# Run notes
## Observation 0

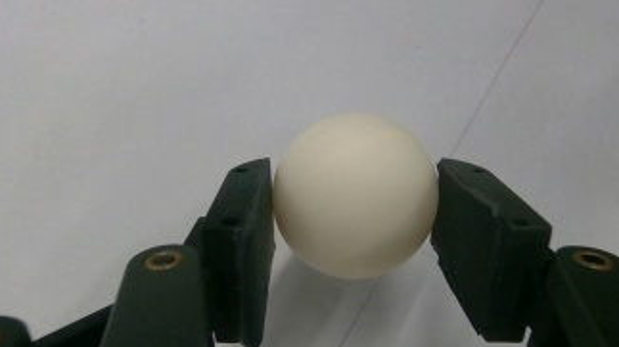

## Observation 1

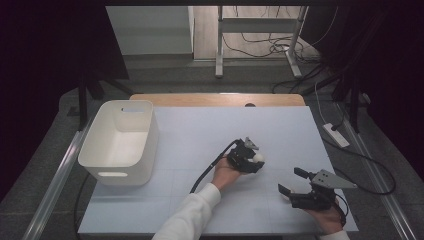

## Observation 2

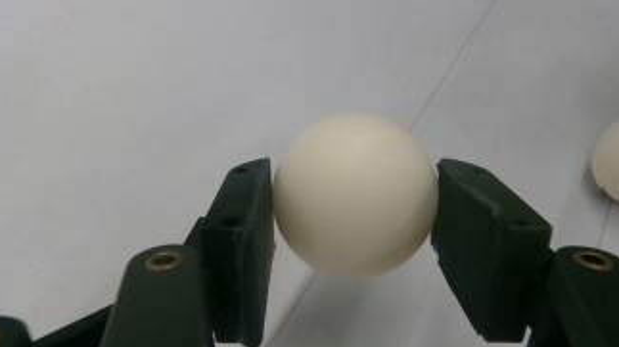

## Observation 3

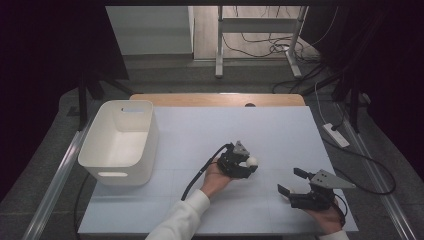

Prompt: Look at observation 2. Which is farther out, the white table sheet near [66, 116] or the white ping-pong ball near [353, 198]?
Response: The white table sheet

